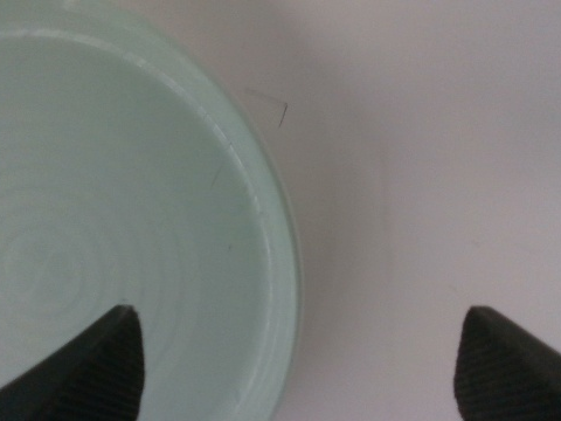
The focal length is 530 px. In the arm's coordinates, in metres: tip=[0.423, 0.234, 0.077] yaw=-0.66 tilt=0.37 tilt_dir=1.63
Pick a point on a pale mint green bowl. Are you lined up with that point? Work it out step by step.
Pale mint green bowl: pixel (89, 199)
Where the gripper would land: (331, 293)
Gap right in the image ≈ -0.083 m
Gap up in the image ≈ 0.030 m
Image right, in the arm's axes = (cos(yaw), sin(yaw)) = (cos(-0.66), sin(-0.66)) = (0.790, -0.613)
Image up, in the arm's axes = (-sin(yaw), cos(yaw)) = (0.613, 0.790)
Move = gap right × image right + gap up × image up = -0.083 × (0.790, -0.613) + 0.030 × (0.613, 0.790) = (-0.047, 0.075) m
New position = tip + move = (0.423, 0.234) + (-0.047, 0.075) = (0.376, 0.309) m
Distance to move = √((-0.047)² + 0.075²) = 0.089 m
Lined up (within 0.02 m)? 0.089 ≥ 0.02, so no
